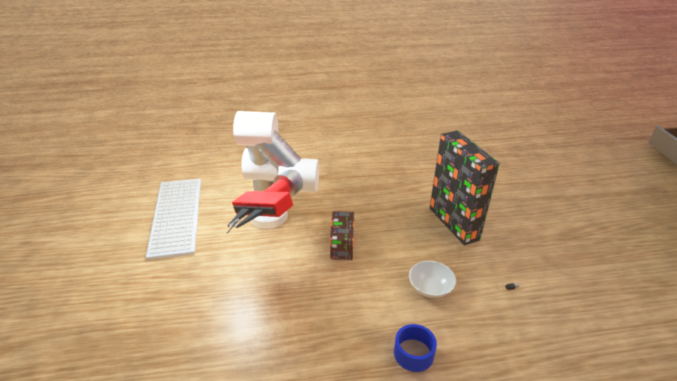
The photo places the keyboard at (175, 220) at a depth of 1.41m.
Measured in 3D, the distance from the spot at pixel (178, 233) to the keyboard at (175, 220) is 0.07m.
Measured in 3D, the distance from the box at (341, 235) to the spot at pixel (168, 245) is 0.49m.
